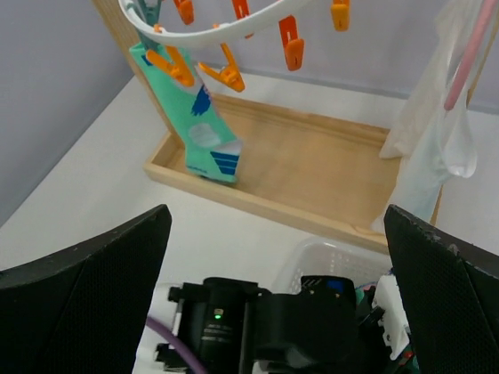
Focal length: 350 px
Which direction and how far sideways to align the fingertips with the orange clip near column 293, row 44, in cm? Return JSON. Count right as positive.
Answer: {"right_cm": 1.3}
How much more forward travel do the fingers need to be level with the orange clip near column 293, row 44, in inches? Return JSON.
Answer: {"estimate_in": 8.0}
